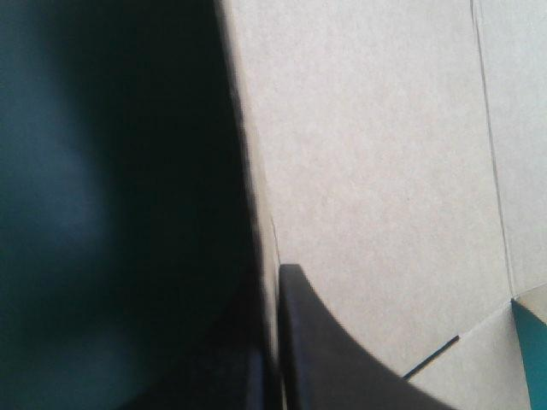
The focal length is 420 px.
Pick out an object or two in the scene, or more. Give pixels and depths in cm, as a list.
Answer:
- box floor (385, 171): 23.5 cm

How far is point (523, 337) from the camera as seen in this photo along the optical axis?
0.964ft

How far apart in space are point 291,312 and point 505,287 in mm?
254

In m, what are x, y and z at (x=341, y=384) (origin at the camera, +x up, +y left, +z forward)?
(-0.030, -0.011, 0.064)

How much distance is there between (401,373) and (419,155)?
0.412 feet

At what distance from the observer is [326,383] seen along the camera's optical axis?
6.5 centimetres

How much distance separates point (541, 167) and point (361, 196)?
0.163 meters

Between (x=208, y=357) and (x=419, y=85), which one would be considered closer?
(x=208, y=357)

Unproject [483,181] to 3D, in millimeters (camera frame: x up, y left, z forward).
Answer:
(1, -137, 274)

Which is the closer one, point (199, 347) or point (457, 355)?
point (199, 347)

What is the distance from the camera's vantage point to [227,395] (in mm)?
61

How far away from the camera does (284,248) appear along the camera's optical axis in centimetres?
20.3

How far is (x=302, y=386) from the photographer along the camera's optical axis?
0.209 feet

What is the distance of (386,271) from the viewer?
236 millimetres

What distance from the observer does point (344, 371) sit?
6.8 cm

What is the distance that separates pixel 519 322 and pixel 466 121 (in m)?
0.145

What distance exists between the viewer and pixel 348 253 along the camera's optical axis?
223mm
